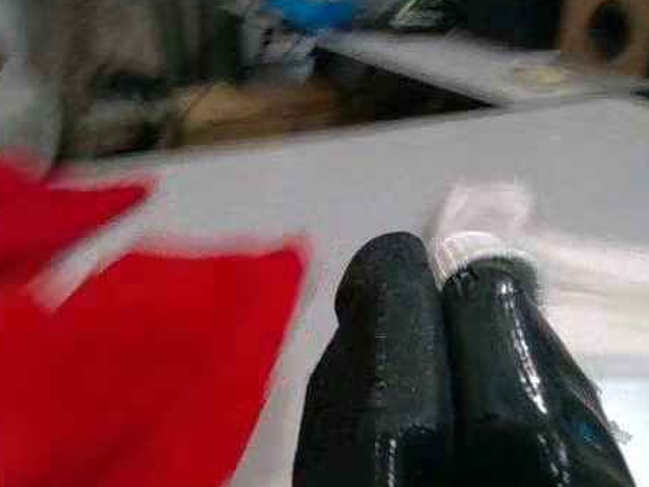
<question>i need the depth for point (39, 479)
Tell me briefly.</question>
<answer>Somewhere near 18.8 centimeters.</answer>
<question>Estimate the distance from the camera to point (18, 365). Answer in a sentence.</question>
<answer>The depth is 21.3 centimeters.</answer>
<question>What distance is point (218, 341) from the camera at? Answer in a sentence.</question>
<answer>It's 34.0 centimeters away.</answer>
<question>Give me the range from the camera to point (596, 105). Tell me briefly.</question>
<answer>Around 86.0 centimeters.</answer>
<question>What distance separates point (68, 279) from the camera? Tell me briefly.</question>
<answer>43.2 centimeters, roughly.</answer>
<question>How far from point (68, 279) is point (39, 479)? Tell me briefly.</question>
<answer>Somewhere around 26.6 centimeters.</answer>
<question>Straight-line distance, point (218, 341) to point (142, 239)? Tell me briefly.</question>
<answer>Looks like 18.0 centimeters.</answer>
